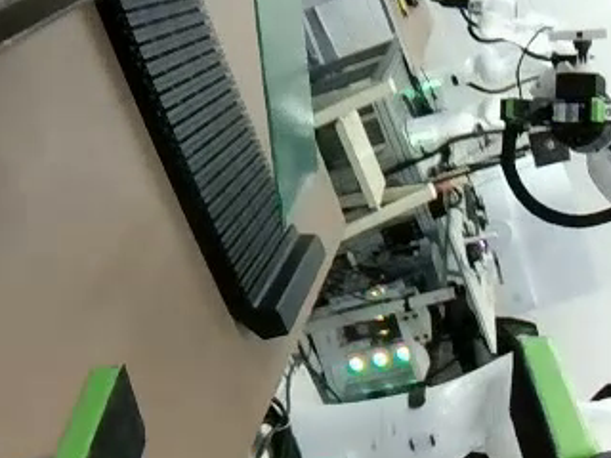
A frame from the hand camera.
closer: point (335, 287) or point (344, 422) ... Point (344, 422).
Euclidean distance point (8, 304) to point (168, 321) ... 6.9 inches.
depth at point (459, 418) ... 35.0 inches.
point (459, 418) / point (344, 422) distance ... 6.3 inches.
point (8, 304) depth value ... 15.5 inches.
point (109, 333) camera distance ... 18.9 inches.
